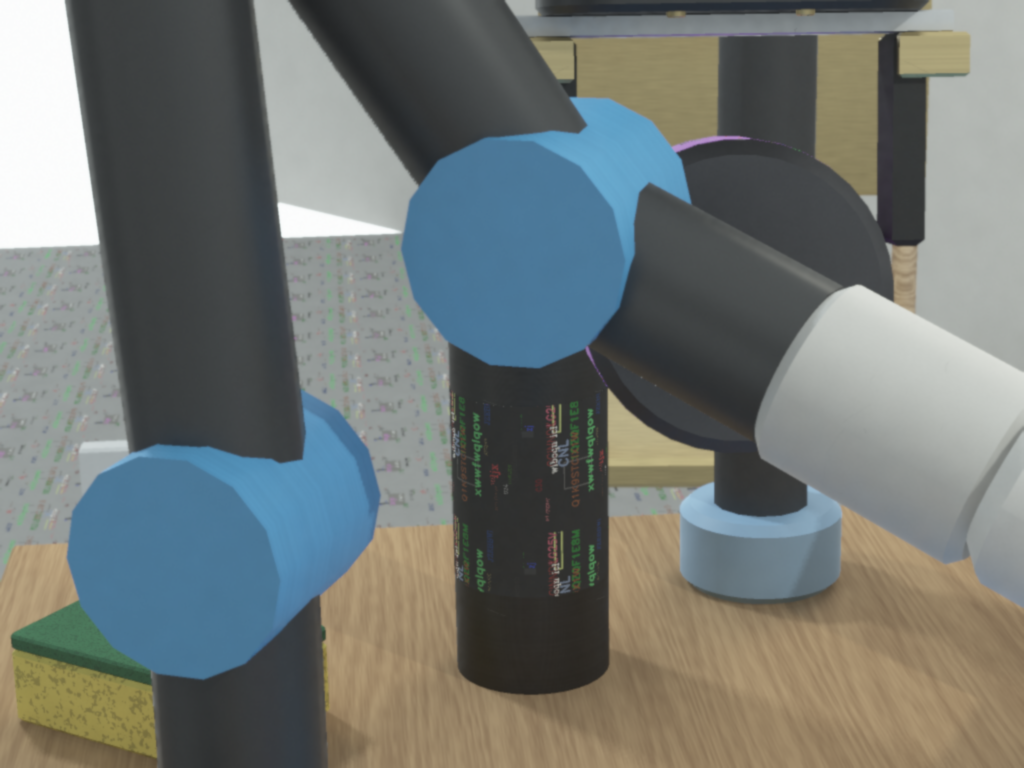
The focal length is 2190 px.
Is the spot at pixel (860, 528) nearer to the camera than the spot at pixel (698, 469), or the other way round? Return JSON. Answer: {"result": "spot at pixel (860, 528)"}
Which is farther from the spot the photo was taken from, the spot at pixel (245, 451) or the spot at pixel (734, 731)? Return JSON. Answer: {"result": "spot at pixel (734, 731)"}
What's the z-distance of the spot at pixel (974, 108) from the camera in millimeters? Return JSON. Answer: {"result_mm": 3829}
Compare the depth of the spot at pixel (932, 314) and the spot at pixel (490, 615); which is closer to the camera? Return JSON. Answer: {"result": "spot at pixel (490, 615)"}
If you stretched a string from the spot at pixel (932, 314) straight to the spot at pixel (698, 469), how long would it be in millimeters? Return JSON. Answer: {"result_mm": 2012}
